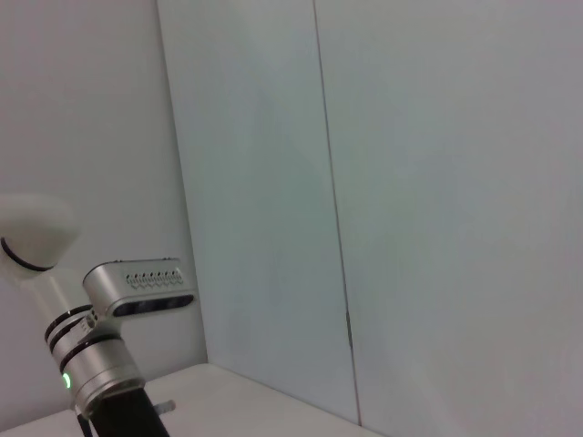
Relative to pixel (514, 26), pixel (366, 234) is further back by 172 mm.
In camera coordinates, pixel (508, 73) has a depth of 488 mm.
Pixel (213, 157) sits 904 mm from the camera.
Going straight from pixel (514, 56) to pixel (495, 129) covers 64 mm.
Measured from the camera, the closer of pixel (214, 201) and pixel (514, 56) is pixel (514, 56).
